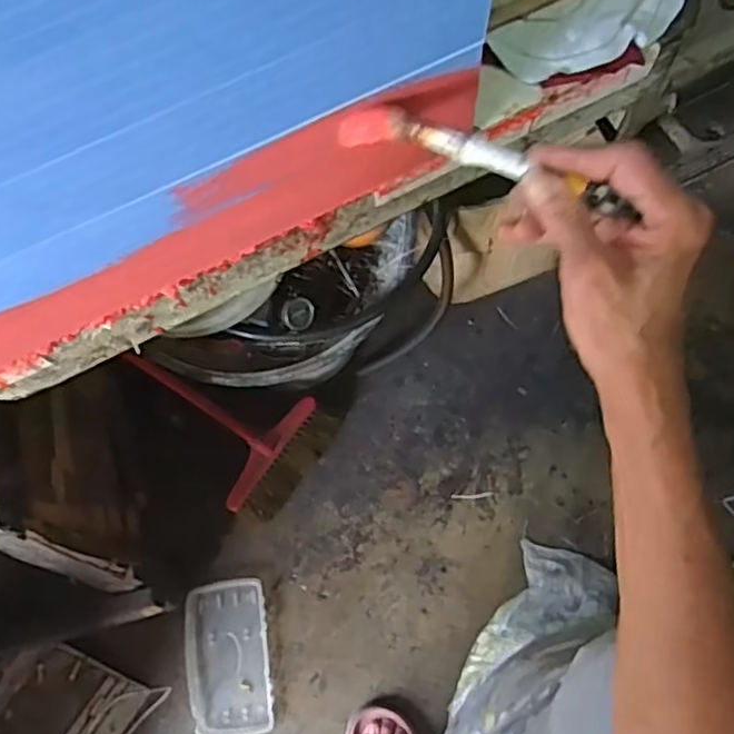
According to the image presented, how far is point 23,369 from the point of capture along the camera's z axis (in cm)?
47.7

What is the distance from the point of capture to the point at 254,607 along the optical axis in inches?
49.75

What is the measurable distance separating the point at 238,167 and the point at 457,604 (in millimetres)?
1041

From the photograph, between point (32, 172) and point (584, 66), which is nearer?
point (32, 172)

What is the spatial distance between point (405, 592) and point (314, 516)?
0.691 ft

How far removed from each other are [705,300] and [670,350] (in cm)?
115.5

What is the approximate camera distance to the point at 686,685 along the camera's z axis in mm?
339

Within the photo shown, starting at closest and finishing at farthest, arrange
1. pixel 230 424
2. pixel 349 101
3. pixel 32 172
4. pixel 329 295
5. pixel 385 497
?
pixel 32 172 < pixel 349 101 < pixel 329 295 < pixel 230 424 < pixel 385 497

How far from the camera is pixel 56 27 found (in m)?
0.262

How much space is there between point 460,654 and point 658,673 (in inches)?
37.51

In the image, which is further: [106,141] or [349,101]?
[349,101]

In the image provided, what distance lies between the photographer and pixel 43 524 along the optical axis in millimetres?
786

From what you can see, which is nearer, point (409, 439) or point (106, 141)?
point (106, 141)

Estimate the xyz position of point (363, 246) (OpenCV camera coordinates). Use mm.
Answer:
(-5, -168, 1001)

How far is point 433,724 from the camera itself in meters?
1.190

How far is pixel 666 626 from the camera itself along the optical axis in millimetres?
350

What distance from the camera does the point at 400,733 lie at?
117.7cm

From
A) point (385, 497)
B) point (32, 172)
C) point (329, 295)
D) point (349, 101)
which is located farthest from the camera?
point (385, 497)

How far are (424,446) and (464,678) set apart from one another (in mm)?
401

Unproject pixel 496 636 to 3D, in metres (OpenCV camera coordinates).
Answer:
(0.220, 0.458, 1.213)

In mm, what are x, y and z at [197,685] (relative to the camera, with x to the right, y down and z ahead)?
(-295, 554, 1242)

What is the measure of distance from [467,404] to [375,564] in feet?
1.133

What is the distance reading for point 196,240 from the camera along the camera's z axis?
43.6cm
